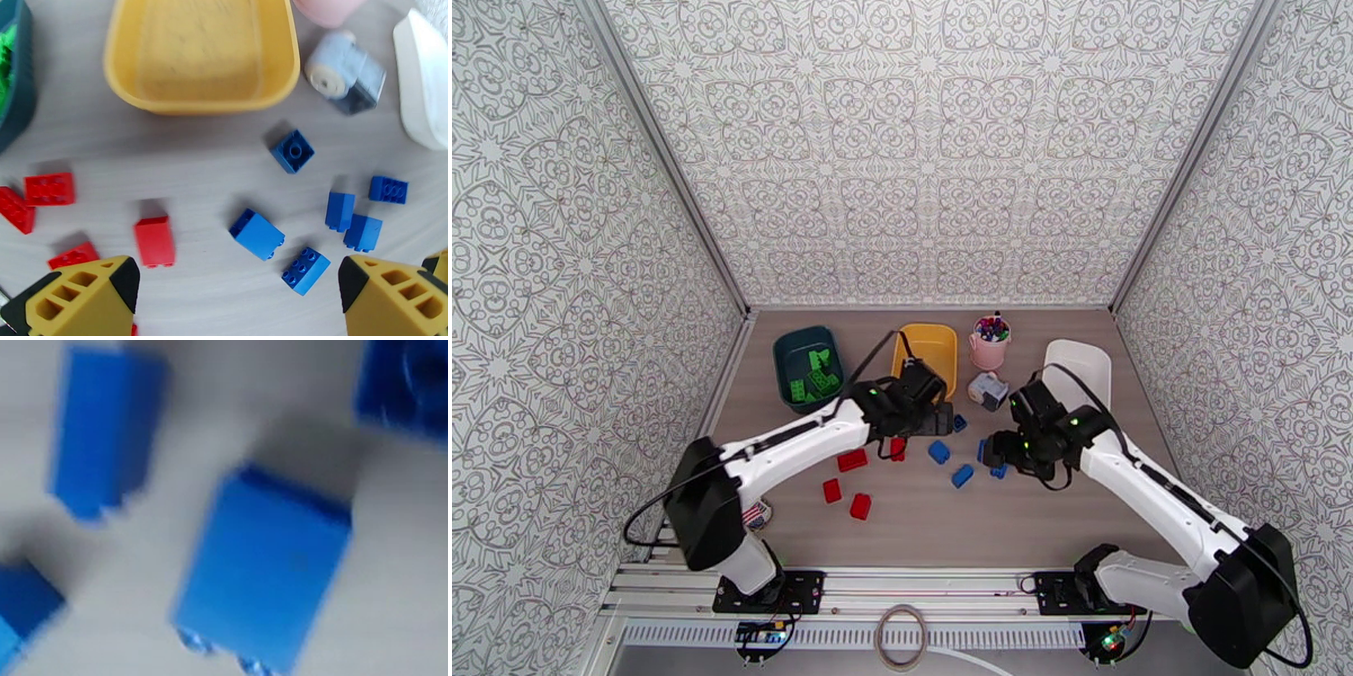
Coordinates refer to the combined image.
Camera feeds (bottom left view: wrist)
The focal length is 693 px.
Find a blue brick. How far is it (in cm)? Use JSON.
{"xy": [262, 571], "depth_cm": 15.1}
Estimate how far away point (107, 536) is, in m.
0.193
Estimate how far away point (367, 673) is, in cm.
18.2
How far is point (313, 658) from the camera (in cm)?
18.5
